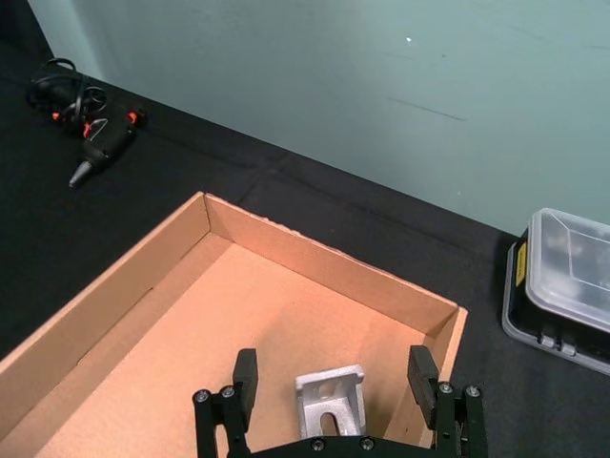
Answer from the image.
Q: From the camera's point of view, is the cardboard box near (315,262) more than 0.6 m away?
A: no
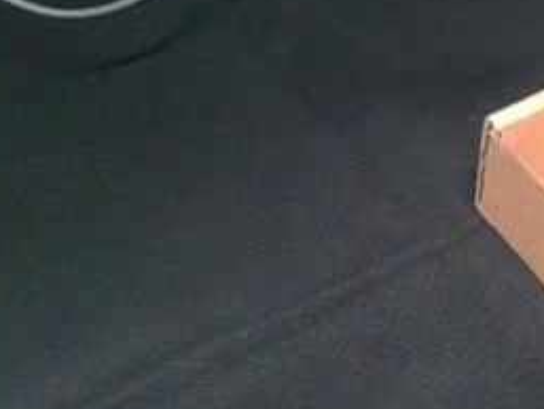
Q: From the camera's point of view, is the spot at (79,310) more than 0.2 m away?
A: yes
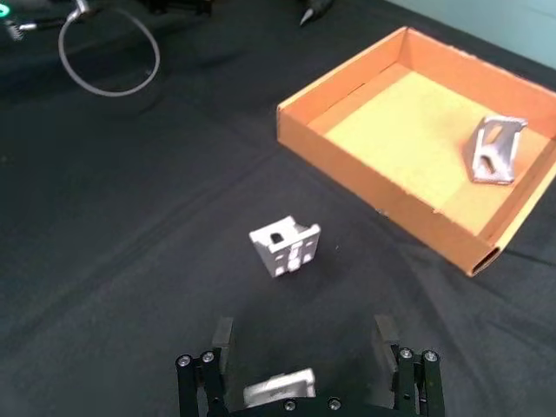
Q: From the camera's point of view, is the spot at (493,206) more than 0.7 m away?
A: no
